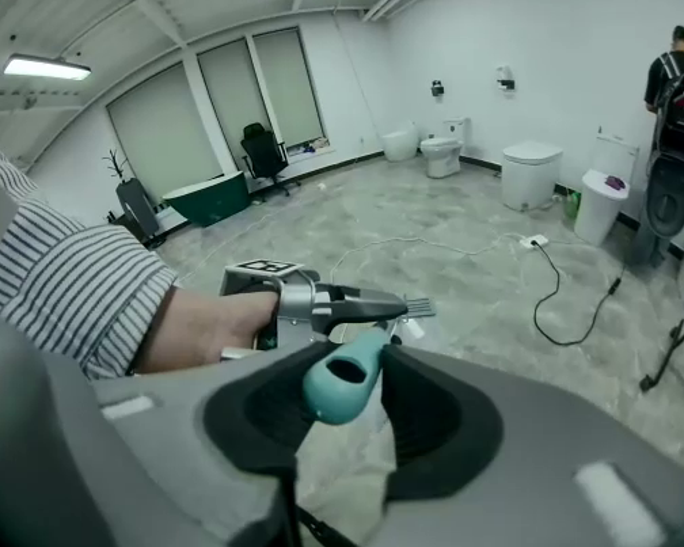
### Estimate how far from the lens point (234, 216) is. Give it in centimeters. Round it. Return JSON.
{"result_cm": 273}

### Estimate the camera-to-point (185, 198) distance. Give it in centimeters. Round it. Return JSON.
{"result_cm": 232}

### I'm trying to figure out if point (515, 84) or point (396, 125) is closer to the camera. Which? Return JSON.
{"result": "point (515, 84)"}

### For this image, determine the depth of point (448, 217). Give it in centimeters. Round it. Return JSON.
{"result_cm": 150}

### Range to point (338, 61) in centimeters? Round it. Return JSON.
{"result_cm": 229}

